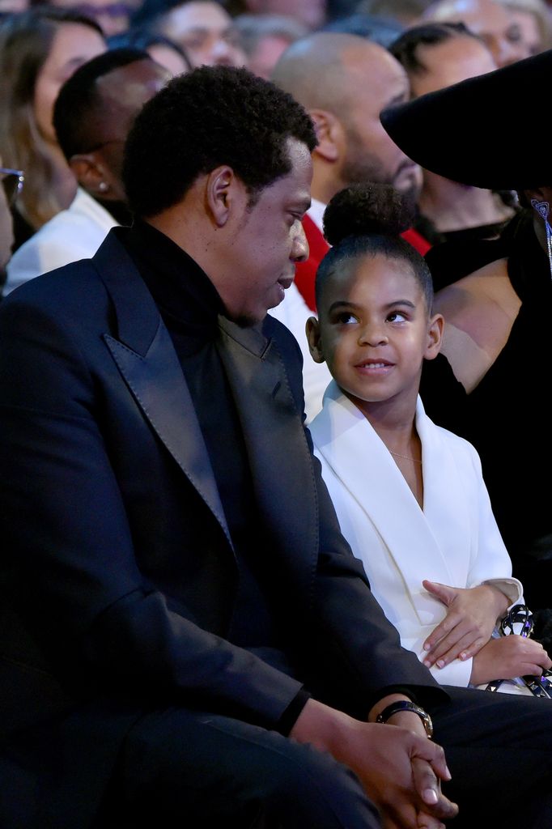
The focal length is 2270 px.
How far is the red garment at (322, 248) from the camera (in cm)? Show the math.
Edges: (298, 292), (418, 232)
True size ≈ 35.5 cm
Size in pixels = √((418 - 298)² + (292 - 232)²) = 134 px
Depth = focal length · true size / size in pixels = 2270 · 35.5 / 134 = 601.4 cm
